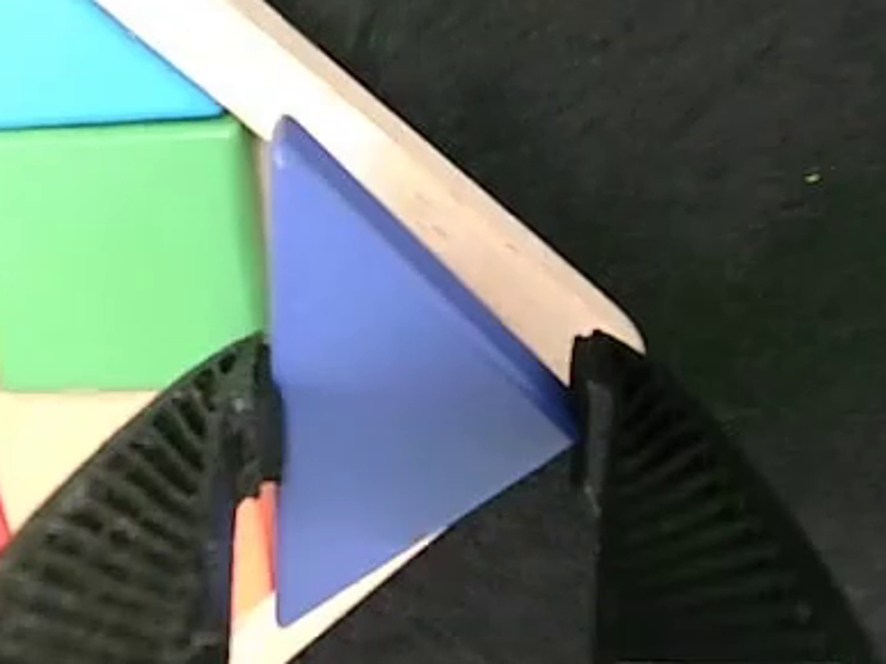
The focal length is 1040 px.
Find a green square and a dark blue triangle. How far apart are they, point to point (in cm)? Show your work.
Green square: pixel (97, 255), depth ~ 13.0 cm
Dark blue triangle: pixel (385, 367), depth ~ 11.7 cm
Offset in the image plane ~ 3.8 cm
Depth offset = 13.0 - 11.7 = 1.3 cm
Straight-line distance = sqrt(offset in the image plane**2 + depth offset**2) = sqrt(3.8**2 + 1.3**2) = 4.0 cm
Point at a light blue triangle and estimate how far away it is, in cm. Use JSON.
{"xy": [19, 12], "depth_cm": 11.9}
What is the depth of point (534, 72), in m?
0.125
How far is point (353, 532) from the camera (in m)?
0.128
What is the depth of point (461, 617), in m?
0.158
